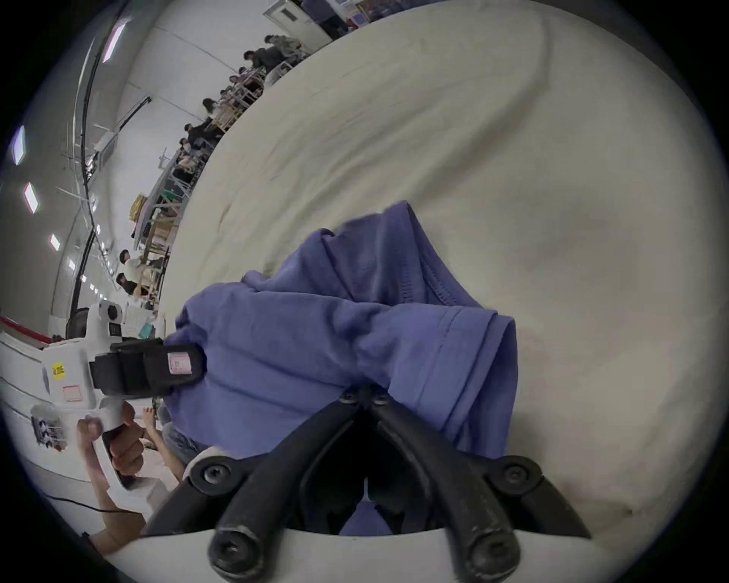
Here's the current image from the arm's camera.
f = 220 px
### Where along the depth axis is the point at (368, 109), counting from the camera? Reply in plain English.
Along the camera's viewing axis, the point at (368, 109) is 183 millimeters out.

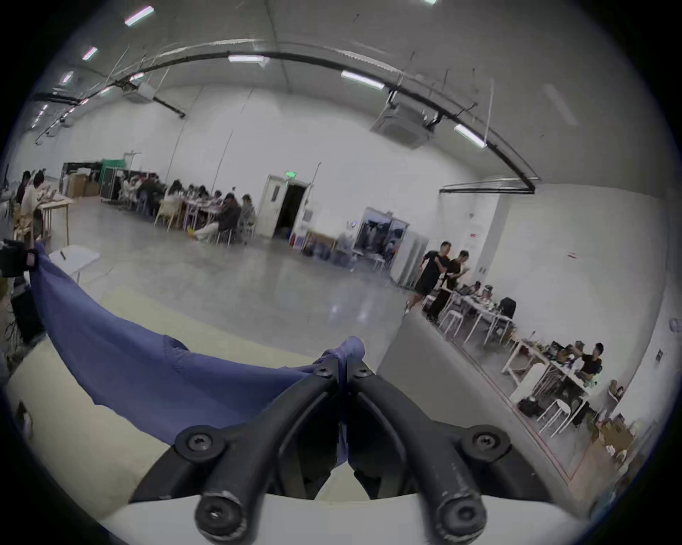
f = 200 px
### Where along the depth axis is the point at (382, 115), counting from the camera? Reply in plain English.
Along the camera's viewing axis, the point at (382, 115) is 2726 millimeters out.

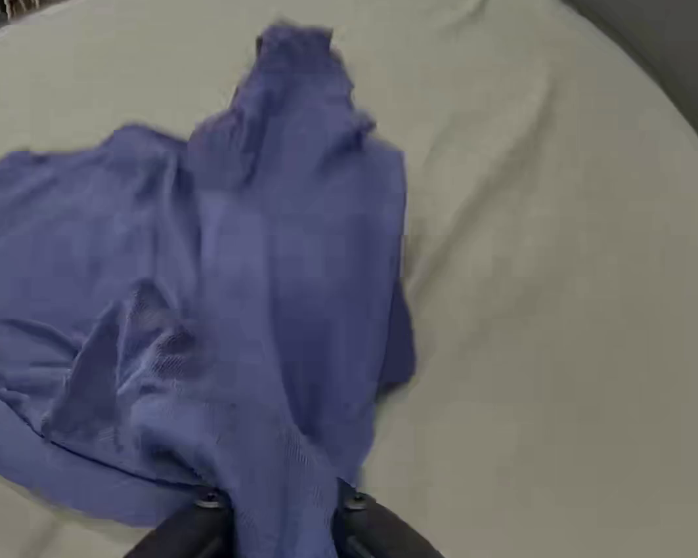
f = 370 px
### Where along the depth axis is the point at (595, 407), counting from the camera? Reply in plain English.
Along the camera's viewing axis, the point at (595, 407) is 183 millimeters out.

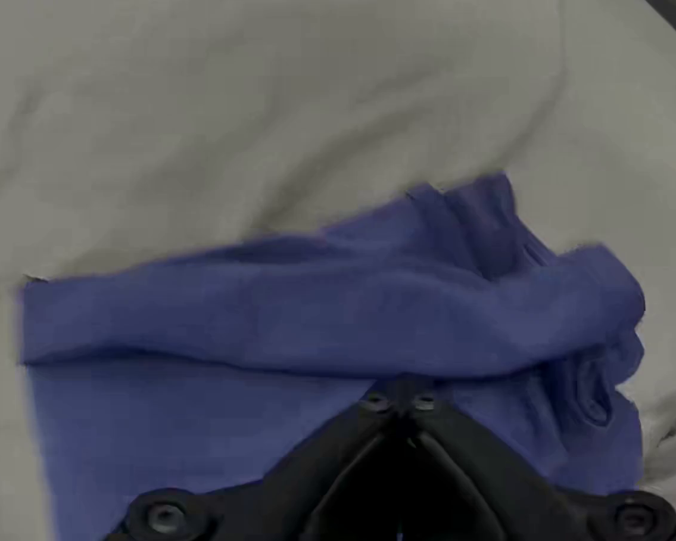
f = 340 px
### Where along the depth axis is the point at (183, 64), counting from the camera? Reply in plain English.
Along the camera's viewing axis, the point at (183, 64) is 196 millimeters out.

